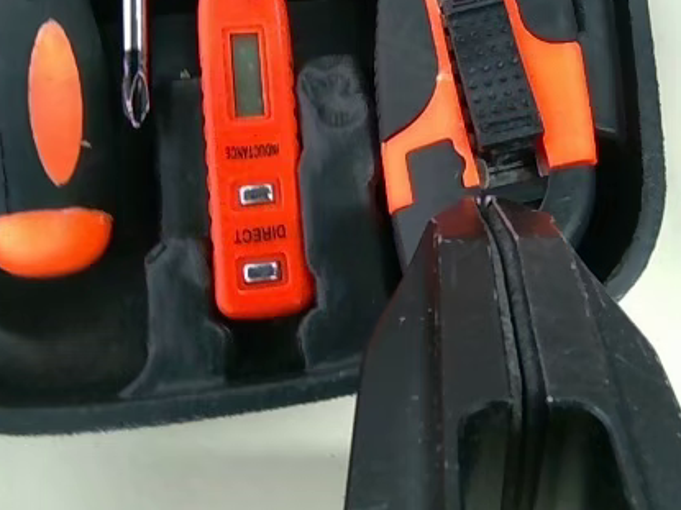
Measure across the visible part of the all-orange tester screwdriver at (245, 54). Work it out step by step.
Actual size ~ 1.7 cm
Opposite edges: (200, 59), (290, 51)
Size in the image = sqrt((290 - 200)**2 + (59 - 51)**2) = 90 px
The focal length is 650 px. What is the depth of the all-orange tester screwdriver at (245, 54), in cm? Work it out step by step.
Depth = focal length * actual size / size in the image = 650 * 1.7 / 90 = 12.3 cm
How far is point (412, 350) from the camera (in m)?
0.066
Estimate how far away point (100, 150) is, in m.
0.119
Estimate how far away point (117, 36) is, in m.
0.128
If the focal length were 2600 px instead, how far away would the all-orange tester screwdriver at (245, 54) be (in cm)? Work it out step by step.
Depth = focal length * actual size / size in the image = 2600 * 1.7 / 90 = 49.1 cm
